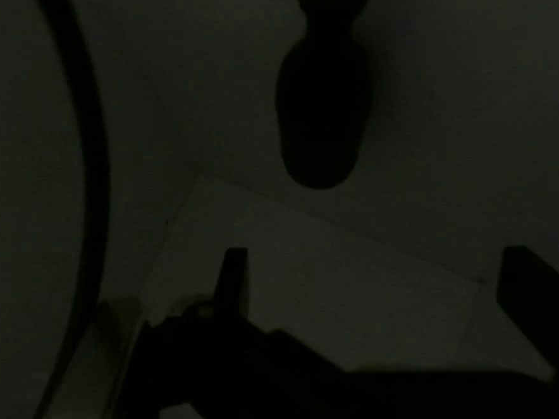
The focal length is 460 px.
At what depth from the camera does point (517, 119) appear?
16.0cm

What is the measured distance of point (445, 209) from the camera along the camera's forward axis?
0.250 meters

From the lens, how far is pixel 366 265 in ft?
1.169

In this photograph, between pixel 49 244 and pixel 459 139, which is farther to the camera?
pixel 49 244

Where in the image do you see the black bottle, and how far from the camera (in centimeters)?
[323,110], 16.0 centimeters

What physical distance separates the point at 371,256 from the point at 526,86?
227mm

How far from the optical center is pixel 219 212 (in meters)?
0.379

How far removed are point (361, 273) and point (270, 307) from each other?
0.244 feet

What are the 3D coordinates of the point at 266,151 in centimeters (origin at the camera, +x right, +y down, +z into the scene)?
(-0.8, -3.5, 28.7)

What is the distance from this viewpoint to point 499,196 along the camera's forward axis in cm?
21.3

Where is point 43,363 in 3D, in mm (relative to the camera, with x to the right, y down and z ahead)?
(-139, 91, 277)

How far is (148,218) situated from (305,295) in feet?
0.425

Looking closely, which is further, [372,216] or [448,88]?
[372,216]

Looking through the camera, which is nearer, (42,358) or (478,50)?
(478,50)

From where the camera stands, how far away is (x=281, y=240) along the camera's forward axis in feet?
1.206

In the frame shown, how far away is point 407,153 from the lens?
0.697 feet

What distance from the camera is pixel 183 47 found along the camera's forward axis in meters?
0.211

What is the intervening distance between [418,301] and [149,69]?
24.5 cm
